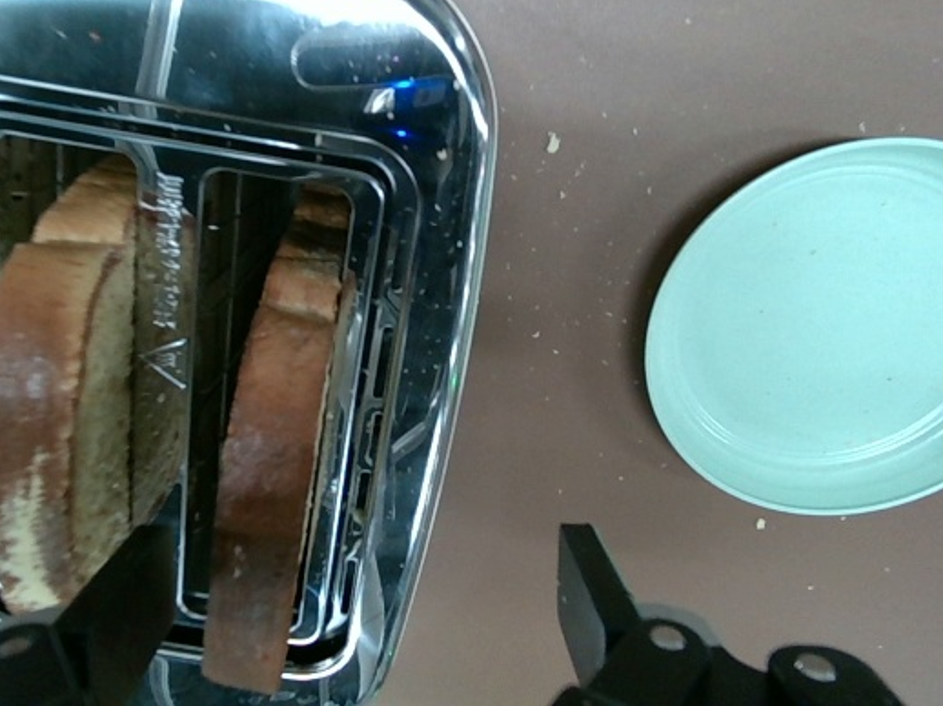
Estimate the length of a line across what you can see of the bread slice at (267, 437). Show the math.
Real size ≈ 1.9 cm
Edge pixels: (228, 430), (317, 447)
Apparent size = √((317 - 228)² + (447 - 430)²) = 91 px
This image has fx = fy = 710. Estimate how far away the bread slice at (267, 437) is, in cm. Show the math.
Depth = focal length · real size / apparent size = 710 · 1.9 / 91 = 14.8 cm
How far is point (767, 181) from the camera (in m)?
0.32
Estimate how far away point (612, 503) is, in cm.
40.5
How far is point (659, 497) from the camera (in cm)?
40.2
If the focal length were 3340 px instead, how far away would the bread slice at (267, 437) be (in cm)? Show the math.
Depth = focal length · real size / apparent size = 3340 · 1.9 / 91 = 69.7 cm
